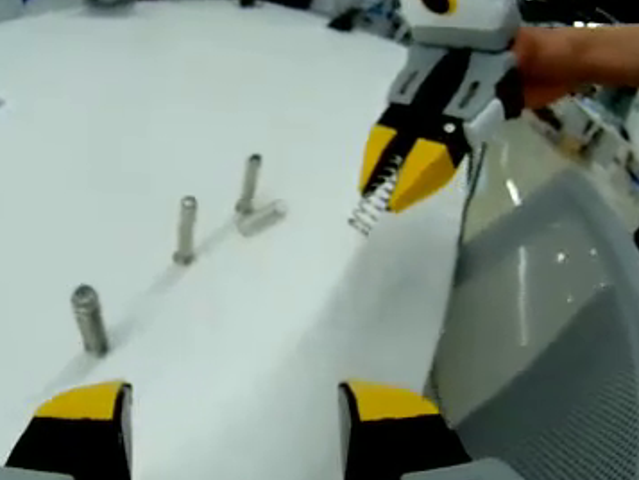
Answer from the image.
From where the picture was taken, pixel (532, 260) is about 0.340 m away.
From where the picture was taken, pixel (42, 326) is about 0.195 m away.
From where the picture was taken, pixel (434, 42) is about 0.238 m away.
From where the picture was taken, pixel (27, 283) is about 0.210 m away.
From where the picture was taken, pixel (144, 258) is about 0.269 m away.
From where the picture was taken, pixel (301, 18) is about 1.426 m away.
